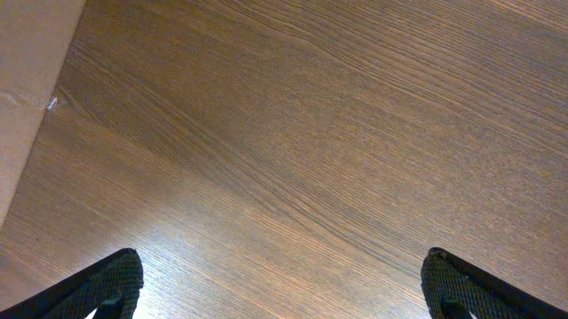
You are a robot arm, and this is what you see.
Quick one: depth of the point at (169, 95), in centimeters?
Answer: 32.2 centimeters
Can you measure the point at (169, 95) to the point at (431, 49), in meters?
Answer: 0.278 meters
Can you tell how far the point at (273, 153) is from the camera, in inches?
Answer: 12.0 inches
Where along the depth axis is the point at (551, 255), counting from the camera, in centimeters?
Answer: 26.9 centimeters
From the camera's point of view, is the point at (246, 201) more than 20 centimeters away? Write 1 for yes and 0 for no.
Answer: 1
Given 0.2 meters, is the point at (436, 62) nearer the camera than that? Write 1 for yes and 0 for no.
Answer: 0
